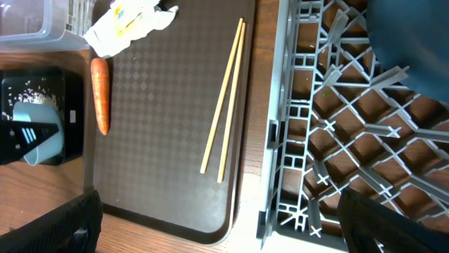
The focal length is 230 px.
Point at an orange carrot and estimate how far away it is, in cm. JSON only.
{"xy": [99, 64], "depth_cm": 39.3}
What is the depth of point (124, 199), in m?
0.42
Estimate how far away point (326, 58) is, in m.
0.29
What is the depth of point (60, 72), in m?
0.43
